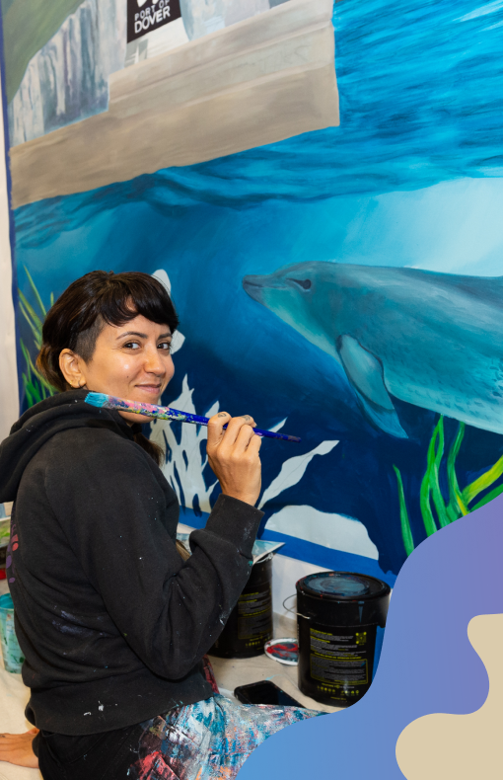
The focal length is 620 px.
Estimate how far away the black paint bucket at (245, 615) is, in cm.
137.5
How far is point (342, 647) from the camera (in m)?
1.13
